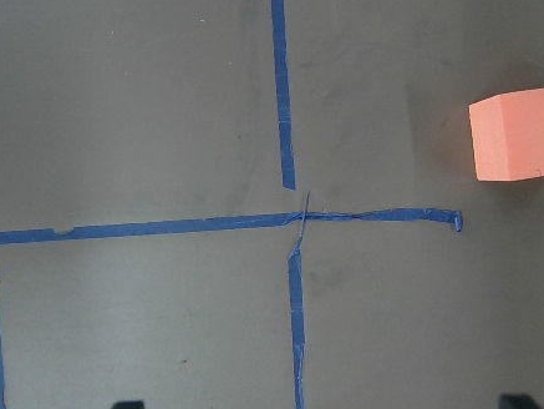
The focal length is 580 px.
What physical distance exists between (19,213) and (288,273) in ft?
0.719

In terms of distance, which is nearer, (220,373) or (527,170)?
(527,170)

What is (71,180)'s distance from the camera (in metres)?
0.458

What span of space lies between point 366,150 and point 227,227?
0.126 metres

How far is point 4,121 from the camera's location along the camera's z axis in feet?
1.497

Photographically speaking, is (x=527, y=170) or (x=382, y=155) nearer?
(x=527, y=170)

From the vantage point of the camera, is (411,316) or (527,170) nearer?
(527,170)

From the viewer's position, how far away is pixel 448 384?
46.5 cm

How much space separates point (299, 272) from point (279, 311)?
35 mm

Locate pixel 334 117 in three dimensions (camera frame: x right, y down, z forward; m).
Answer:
(0.049, -0.068, 0.454)

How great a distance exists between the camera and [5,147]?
45.7cm

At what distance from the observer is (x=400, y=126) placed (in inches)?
17.87

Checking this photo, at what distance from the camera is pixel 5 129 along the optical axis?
0.456m

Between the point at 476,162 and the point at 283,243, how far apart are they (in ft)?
0.541

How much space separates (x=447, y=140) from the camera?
454 millimetres

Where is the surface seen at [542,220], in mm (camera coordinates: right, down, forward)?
(214, 12, 457)

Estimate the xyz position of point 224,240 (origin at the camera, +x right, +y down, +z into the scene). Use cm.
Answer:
(-3.8, 2.8, 46.0)

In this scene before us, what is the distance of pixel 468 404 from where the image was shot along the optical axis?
0.466 meters

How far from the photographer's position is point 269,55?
1.481 ft

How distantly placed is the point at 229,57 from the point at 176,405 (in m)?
0.281

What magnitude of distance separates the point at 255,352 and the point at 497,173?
0.230 metres
